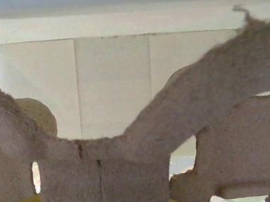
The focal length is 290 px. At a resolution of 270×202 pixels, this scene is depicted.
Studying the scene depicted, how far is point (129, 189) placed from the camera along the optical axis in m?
0.068

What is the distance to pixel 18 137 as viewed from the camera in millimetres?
65

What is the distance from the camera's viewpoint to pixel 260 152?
11.0 centimetres

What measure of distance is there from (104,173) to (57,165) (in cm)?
1.3

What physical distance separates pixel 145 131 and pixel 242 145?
5.6cm

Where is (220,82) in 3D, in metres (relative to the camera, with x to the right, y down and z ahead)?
(0.019, -0.004, 0.068)

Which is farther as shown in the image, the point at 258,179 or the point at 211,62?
the point at 258,179

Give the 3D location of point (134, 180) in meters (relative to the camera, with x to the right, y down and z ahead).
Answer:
(0.000, 0.019, 0.069)

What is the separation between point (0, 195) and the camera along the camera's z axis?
10.8 centimetres

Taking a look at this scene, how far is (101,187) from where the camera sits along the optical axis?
0.068 meters

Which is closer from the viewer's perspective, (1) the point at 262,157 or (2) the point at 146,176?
(2) the point at 146,176

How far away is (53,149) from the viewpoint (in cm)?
7.0

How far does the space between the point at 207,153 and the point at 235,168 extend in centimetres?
1.2

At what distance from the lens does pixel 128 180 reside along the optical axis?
0.225ft

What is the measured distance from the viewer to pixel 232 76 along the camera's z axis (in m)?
0.068

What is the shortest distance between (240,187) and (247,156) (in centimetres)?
1.4
